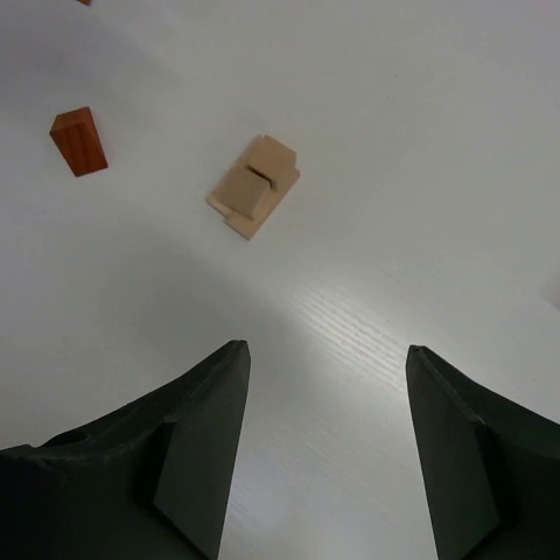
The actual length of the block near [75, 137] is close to 5.2 centimeters.
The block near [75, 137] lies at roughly 37.7 centimeters from the camera.
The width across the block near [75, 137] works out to 3.3 centimeters.
